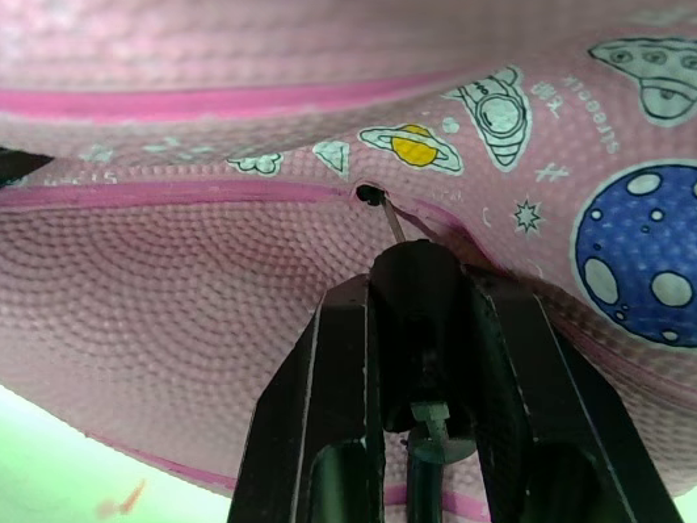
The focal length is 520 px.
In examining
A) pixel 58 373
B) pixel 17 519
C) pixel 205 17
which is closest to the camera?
pixel 205 17

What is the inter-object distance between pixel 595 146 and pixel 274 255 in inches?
2.48

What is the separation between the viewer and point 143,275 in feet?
0.329

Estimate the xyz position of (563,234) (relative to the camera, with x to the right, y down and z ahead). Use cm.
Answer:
(3.1, -0.4, 7.3)

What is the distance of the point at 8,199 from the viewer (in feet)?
0.315

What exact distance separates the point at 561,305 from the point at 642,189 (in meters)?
0.023

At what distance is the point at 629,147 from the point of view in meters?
0.063

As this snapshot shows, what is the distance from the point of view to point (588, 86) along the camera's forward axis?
63mm

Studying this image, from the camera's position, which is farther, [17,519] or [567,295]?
[17,519]

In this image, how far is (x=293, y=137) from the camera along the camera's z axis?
0.060 m

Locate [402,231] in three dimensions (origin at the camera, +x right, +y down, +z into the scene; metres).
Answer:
(0.010, -0.006, 0.098)

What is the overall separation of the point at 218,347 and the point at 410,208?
45mm

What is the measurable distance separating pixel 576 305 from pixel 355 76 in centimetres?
4.8

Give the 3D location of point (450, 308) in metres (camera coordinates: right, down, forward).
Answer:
(0.017, 0.007, 0.082)

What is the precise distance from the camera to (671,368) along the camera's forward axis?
0.233ft

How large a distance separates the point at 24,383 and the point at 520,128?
4.03 inches

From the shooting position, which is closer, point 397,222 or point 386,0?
point 386,0

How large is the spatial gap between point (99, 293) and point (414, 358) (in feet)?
0.198

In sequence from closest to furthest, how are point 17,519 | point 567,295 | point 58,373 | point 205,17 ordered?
point 205,17 → point 567,295 → point 58,373 → point 17,519

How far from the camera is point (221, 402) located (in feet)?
0.326

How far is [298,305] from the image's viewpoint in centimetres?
10.3

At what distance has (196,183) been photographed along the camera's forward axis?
0.103 metres

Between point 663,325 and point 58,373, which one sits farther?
point 58,373
